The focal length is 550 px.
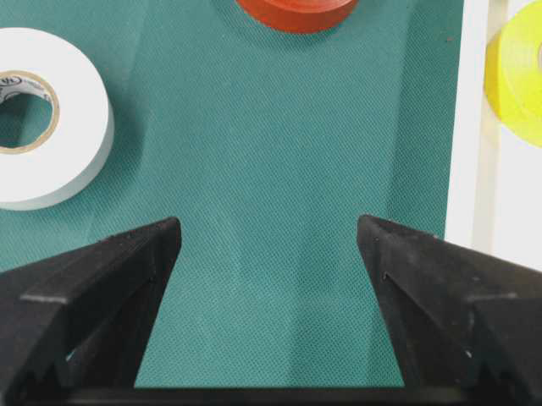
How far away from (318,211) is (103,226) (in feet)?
0.32

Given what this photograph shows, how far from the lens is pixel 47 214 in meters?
0.24

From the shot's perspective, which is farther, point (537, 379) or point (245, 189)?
point (245, 189)

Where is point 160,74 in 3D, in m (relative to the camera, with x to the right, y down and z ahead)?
(-0.050, -0.065, 0.259)

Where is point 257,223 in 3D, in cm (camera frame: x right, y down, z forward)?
(-0.5, 0.6, 25.1)

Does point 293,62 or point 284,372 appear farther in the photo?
point 293,62

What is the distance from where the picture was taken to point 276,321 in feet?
0.80

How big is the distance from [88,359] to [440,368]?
76mm

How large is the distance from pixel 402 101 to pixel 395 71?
0.052 feet

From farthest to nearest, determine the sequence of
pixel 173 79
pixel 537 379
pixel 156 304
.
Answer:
1. pixel 173 79
2. pixel 156 304
3. pixel 537 379

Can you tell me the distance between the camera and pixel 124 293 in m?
0.12

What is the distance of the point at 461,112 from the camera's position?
0.755 feet

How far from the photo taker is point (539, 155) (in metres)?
0.27

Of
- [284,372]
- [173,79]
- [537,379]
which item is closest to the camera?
[537,379]

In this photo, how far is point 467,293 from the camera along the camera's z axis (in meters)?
0.09

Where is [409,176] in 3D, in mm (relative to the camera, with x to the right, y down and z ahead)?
(68, -17, 265)

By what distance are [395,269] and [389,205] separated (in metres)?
0.14

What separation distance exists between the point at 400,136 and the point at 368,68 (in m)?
0.04

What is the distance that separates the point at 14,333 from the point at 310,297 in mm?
178

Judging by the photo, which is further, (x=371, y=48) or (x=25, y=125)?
(x=371, y=48)

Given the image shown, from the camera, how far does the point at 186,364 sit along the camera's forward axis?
0.23 metres

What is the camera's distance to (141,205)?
0.25 metres

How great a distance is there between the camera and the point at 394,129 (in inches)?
10.60
